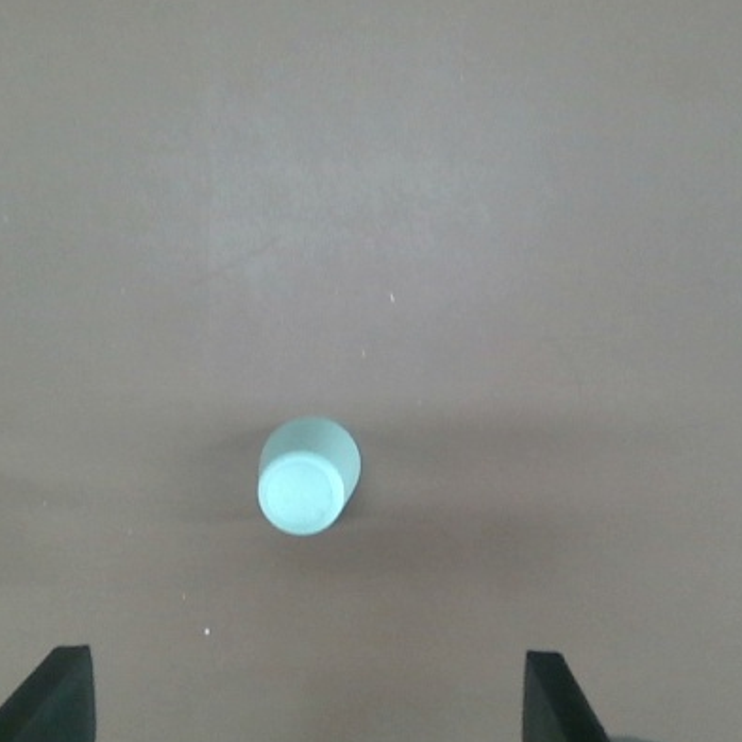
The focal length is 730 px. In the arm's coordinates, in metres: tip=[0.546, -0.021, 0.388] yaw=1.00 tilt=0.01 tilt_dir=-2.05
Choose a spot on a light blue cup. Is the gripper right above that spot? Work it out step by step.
Light blue cup: at (312, 455)
Spot straight below the gripper: (351, 422)
Error right in the image ≈ -0.024 m
Error up in the image ≈ -0.009 m
Image right, in the arm's axes = (cos(yaw), sin(yaw)) = (cos(1.00), sin(1.00)) = (0.540, 0.841)
Image up, in the arm's axes = (-sin(yaw), cos(yaw)) = (-0.841, 0.540)
Move = error right × image right + error up × image up = -0.024 × (0.540, 0.841) + (-0.009) × (-0.841, 0.540) = (-0.005, -0.025) m
New position = tip + move = (0.546, -0.021) + (-0.005, -0.025) = (0.541, -0.046) m
Distance to move = √((-0.005)² + (-0.025)²) = 0.025 m
Lined up (within 0.02 m)? 0.025 ≥ 0.02, so no
